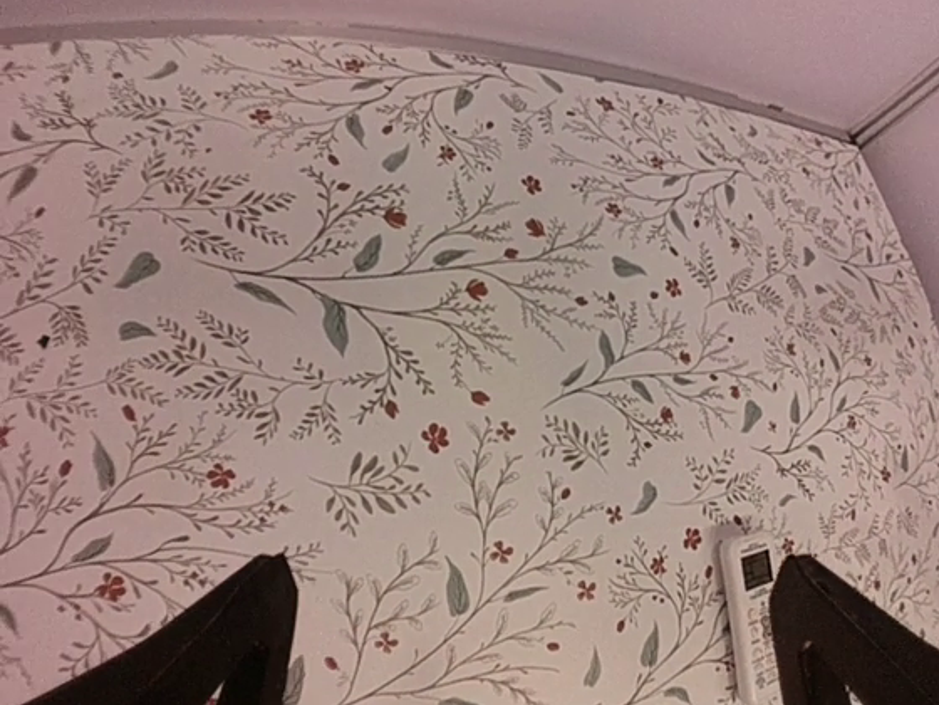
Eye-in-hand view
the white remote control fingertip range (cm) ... 33.6
